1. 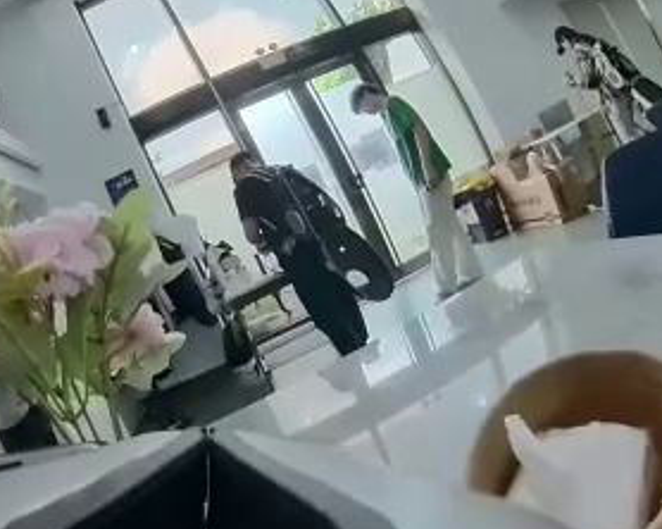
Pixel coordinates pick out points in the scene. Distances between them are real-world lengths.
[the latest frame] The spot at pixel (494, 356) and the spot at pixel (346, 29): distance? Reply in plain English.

Roughly 439 cm.

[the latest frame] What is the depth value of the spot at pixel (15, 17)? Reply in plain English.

Approximately 253 cm.

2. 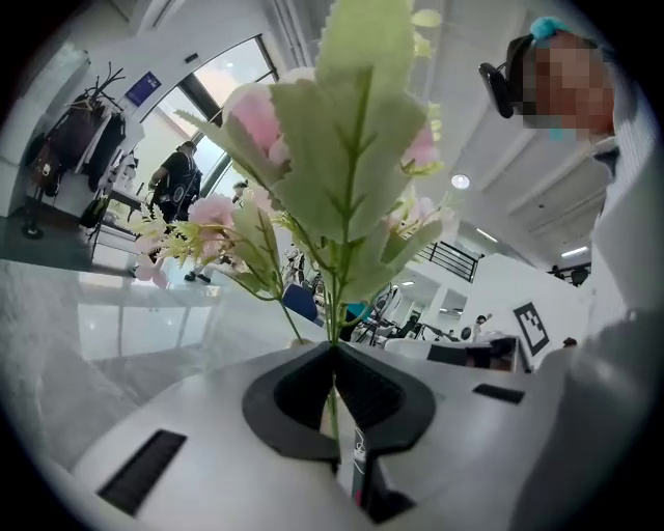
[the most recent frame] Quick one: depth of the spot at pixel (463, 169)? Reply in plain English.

Approximately 410 cm.

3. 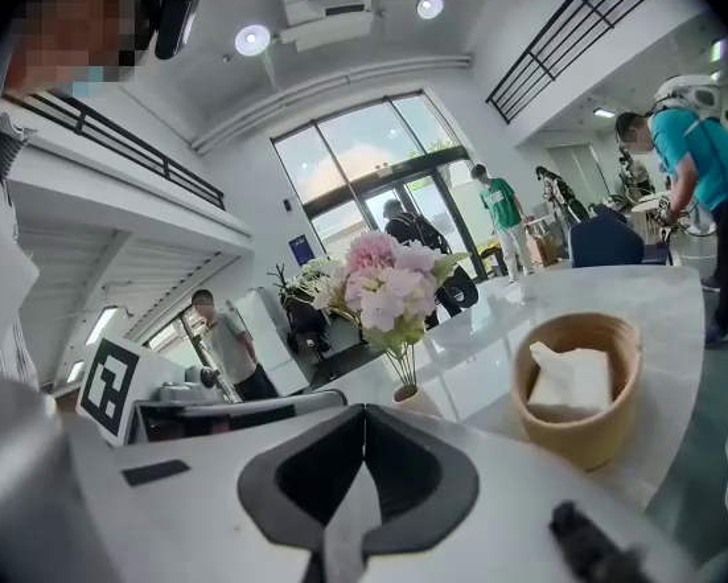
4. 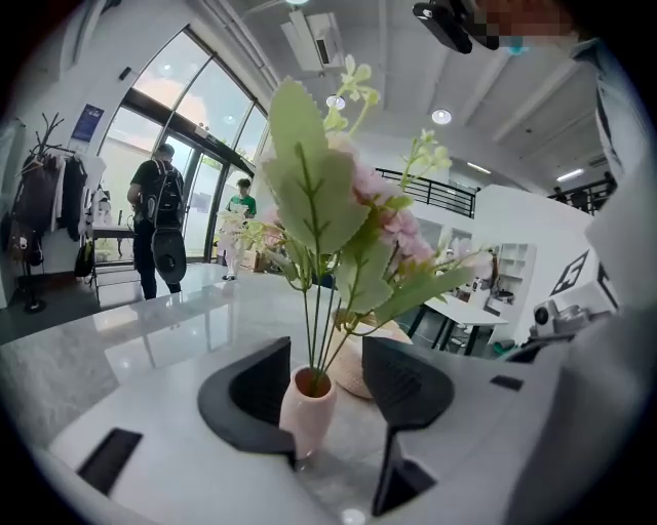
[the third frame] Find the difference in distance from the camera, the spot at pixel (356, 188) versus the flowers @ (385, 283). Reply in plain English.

The spot at pixel (356, 188) sits 344 cm further back.

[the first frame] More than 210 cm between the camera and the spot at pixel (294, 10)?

Yep

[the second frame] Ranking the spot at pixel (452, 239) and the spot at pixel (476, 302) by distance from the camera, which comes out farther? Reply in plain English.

I'd go with the spot at pixel (452, 239).

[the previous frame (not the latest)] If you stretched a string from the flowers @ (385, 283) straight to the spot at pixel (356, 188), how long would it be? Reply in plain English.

Approximately 396 cm.

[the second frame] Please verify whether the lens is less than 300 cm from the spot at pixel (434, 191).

Nope

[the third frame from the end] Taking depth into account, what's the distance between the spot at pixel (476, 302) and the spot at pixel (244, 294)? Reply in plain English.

I'd say 549 cm.

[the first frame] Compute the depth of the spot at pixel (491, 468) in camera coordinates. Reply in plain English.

Roughly 25 cm.

